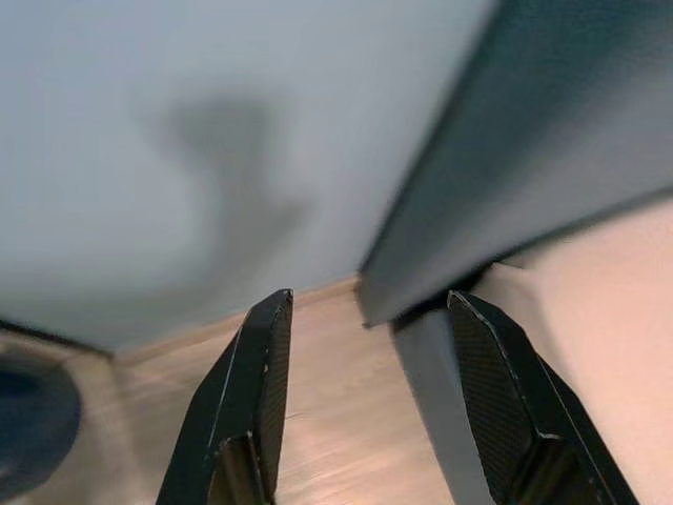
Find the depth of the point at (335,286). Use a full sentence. Measured from the camera, the point at (335,286) is 851 millimetres away.
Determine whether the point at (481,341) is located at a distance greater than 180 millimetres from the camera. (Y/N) N
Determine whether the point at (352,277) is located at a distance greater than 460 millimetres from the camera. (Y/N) Y
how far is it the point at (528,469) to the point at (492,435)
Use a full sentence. Measured point to point, the point at (528,469) and the point at (492,435) are 12 millimetres apart.
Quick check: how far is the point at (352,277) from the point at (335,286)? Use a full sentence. The estimated distance from the point at (335,286) to the point at (352,277) is 39 millimetres.
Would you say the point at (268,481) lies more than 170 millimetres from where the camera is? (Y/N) N
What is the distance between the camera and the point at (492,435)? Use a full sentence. Looking through the camera, the point at (492,435) is about 82 millimetres away.
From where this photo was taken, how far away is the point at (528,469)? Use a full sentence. From the look of it, the point at (528,469) is 70 millimetres from the camera.
